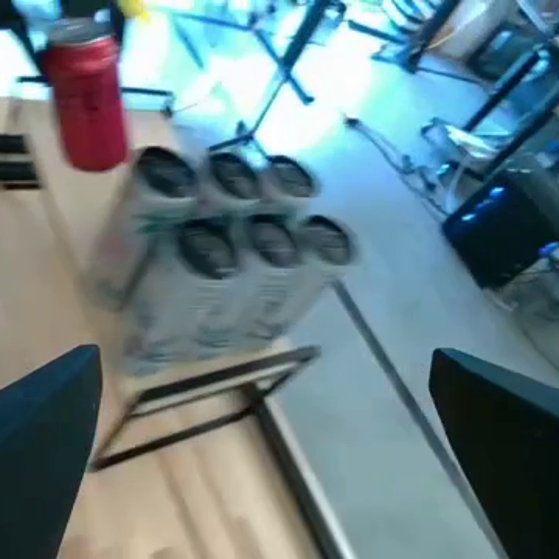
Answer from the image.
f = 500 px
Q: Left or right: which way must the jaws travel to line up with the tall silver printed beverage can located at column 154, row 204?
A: Going by the photo, left.
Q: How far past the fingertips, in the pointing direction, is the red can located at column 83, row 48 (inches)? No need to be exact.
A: It's 13 in.
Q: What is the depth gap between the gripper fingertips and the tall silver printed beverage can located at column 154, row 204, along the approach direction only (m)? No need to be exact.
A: 0.27 m along the approach axis.
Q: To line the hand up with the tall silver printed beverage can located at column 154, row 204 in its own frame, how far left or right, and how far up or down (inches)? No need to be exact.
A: It's 3 in left and 1 in down.
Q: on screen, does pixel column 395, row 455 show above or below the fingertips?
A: Pixel column 395, row 455 appears below the fingertips in the photo.
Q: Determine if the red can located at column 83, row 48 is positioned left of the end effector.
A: Yes
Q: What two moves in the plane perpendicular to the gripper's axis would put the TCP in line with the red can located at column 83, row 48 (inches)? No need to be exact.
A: It's 5 in left and 3 in up in the gripper's frame.
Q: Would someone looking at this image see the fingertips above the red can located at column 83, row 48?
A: No.
